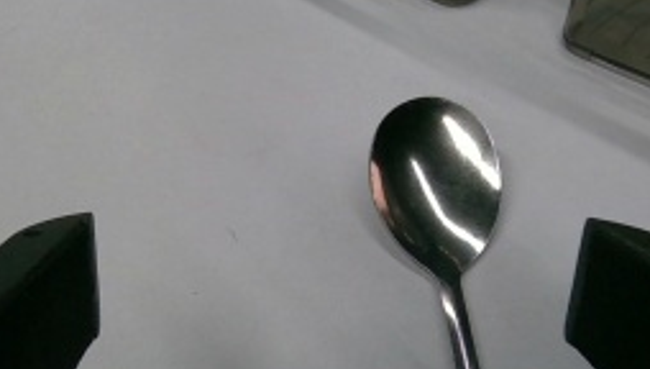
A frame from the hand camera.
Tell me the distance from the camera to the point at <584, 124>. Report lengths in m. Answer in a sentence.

The point at <584, 124> sits about 0.178 m away.

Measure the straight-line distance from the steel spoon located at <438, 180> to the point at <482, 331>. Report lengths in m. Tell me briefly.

Roughly 0.041 m.

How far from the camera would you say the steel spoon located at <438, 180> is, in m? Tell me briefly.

0.154 m, roughly.

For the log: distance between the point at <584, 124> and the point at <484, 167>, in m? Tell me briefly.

Close to 0.044 m.

